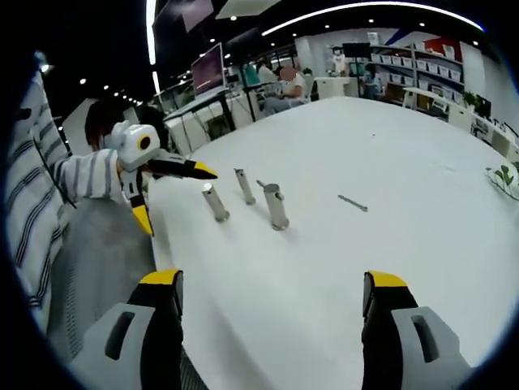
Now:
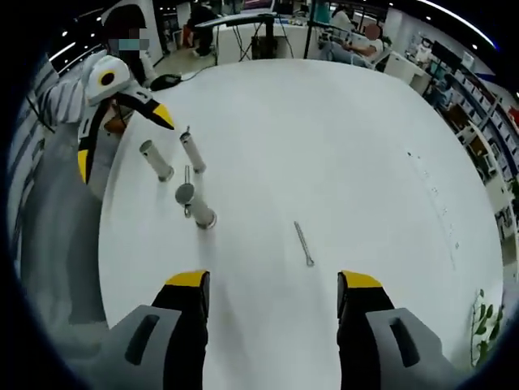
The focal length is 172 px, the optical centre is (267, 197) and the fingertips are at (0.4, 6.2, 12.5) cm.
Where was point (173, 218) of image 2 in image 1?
[251, 235]
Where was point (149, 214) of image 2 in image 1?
[224, 246]
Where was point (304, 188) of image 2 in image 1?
[329, 179]
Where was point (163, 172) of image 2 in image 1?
[221, 213]
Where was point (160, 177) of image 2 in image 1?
[219, 218]
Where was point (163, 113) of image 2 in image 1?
[203, 167]
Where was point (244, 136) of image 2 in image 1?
[266, 174]
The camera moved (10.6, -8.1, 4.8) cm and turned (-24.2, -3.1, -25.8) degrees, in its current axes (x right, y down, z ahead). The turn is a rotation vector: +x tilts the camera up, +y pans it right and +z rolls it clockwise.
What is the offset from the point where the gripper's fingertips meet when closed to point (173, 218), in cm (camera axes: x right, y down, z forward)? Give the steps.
Match in image 1: (251, 235)
Lens distortion: too large to triangulate
Depth by eye ≈ 18.9 cm
Right of the camera ≈ -11.6 cm
Down from the camera ≈ 2.5 cm
Offset = (right, down, depth) - fingertips = (-11.6, 2.5, 18.9) - (0.4, 6.2, 12.5) = (-12.0, -3.7, 6.4) cm
Between the fingers? no
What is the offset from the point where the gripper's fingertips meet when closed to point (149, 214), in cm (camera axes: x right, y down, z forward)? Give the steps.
Match in image 1: (224, 246)
Lens distortion: too large to triangulate
Depth by eye ≈ 18.9 cm
Right of the camera ≈ -15.8 cm
Down from the camera ≈ 2.3 cm
Offset = (right, down, depth) - fingertips = (-15.8, 2.3, 18.9) - (0.4, 6.2, 12.5) = (-16.2, -3.9, 6.4) cm
Between the fingers? no
